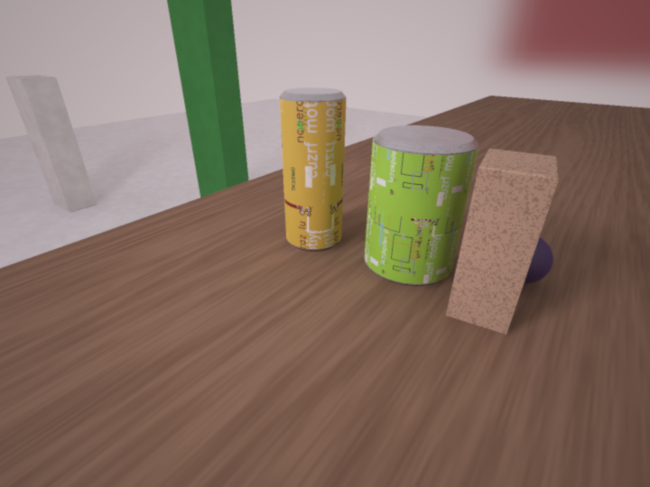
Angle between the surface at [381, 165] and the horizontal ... 90°
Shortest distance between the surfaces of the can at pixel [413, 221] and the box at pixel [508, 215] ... 8 mm
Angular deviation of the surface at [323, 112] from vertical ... 0°
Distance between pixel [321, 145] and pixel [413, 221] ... 92 mm
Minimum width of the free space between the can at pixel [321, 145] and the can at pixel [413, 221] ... 28 mm
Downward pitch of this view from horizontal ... 29°
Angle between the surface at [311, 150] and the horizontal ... 90°
